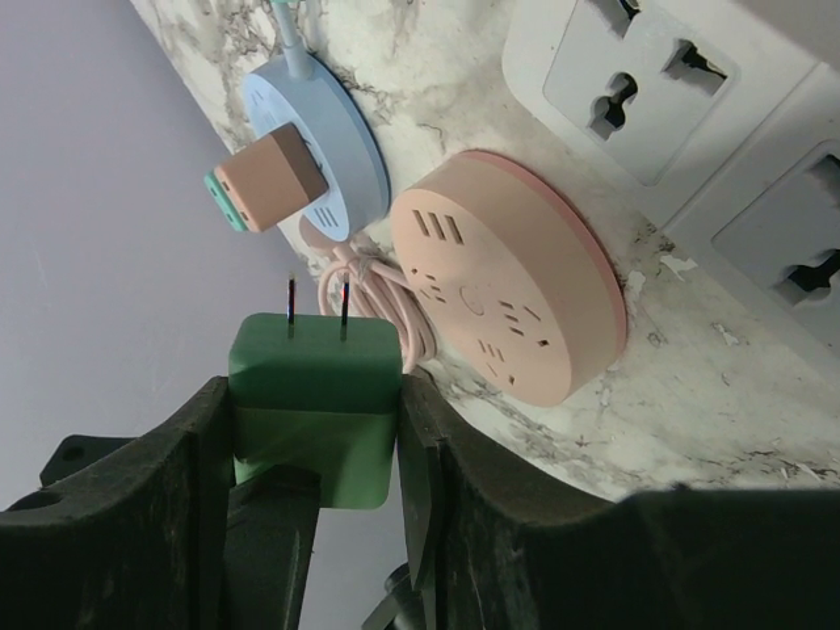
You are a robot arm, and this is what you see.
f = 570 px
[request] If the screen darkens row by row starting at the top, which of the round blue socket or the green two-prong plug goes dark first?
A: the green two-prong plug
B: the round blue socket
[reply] B
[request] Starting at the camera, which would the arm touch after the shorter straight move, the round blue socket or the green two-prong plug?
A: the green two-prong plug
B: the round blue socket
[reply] A
